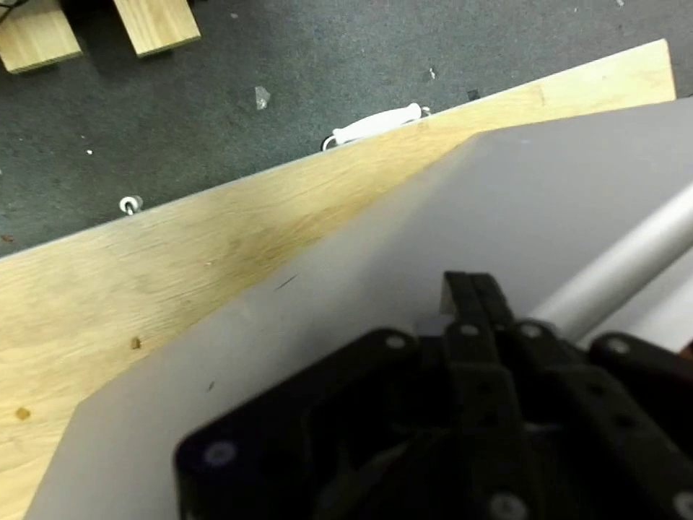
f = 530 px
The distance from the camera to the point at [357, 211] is 47.9 cm.
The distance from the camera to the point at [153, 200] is 127.5 cm.
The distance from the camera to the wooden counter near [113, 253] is 42.3 cm.
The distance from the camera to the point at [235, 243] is 45.0 cm.
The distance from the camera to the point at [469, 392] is 9.8 cm.
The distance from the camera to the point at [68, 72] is 118.9 cm.
